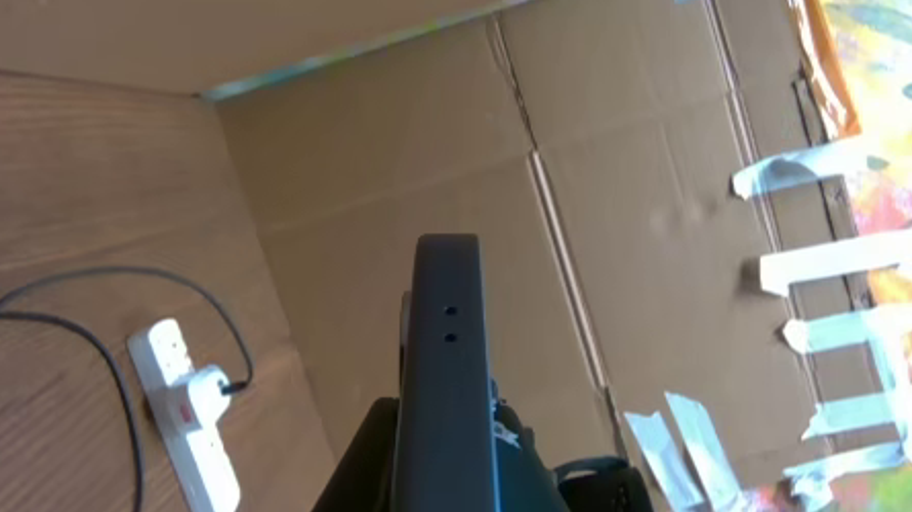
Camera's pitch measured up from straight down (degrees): 84 deg
